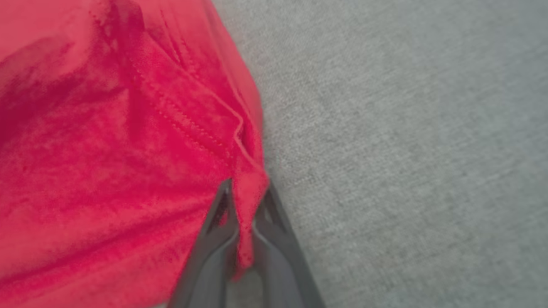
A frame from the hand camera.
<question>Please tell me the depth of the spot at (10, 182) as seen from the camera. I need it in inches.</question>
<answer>Roughly 4.0 in.</answer>
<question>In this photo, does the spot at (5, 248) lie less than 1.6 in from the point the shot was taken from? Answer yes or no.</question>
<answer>No.</answer>
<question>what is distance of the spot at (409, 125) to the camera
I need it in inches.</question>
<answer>Roughly 3.8 in.</answer>
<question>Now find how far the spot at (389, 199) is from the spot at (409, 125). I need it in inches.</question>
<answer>Roughly 0.9 in.</answer>
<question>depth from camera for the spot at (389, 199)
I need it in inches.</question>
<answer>Roughly 3.6 in.</answer>
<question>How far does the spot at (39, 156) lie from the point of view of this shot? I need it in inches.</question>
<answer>Roughly 4.1 in.</answer>
